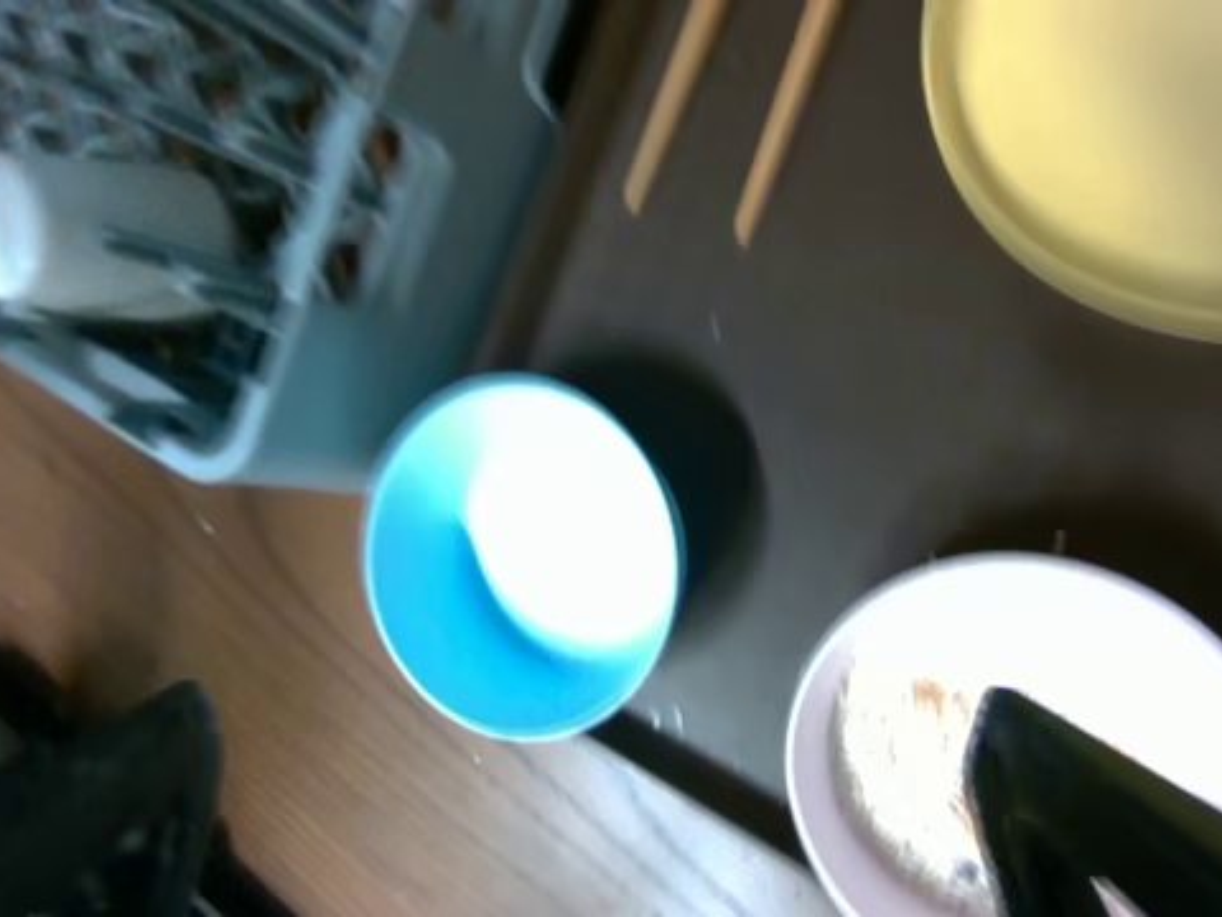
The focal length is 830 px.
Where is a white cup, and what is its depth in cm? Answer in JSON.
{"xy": [34, 205], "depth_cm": 30.5}
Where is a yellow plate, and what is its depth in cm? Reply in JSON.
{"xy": [1169, 131], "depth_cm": 24.1}
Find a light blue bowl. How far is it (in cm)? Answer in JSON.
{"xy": [520, 523], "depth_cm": 32.8}
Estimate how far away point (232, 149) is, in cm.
37.5
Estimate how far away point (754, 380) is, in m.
0.293
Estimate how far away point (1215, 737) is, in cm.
22.1
